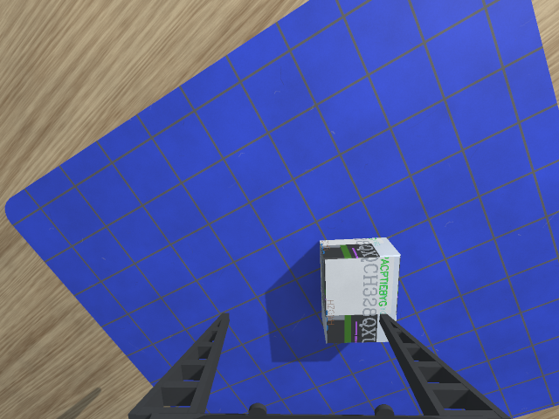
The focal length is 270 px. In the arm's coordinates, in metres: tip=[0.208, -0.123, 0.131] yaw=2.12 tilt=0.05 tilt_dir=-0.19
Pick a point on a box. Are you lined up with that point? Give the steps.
Box: pixel (358, 288)
Spot straight below the gripper: (299, 237)
Error right in the picture ≈ 0.044 m
Error up in the picture ≈ -0.026 m
Picture right, in the arm's axes = (cos(yaw), sin(yaw)) = (cos(2.12), sin(2.12)) = (-0.522, 0.853)
Picture up, in the arm's axes = (-sin(yaw), cos(yaw)) = (-0.853, -0.522)
Move = error right × picture right + error up × picture up = 0.044 × (-0.522, 0.853) + (-0.026) × (-0.853, -0.522) = (-0.001, 0.051) m
Goal = tip + move = (0.208, -0.123) + (-0.001, 0.051) = (0.207, -0.072) m
Length of the move = √((-0.001)² + 0.051²) = 0.051 m
Lined up (within 0.02 m)? 0.051 ≥ 0.02, so no
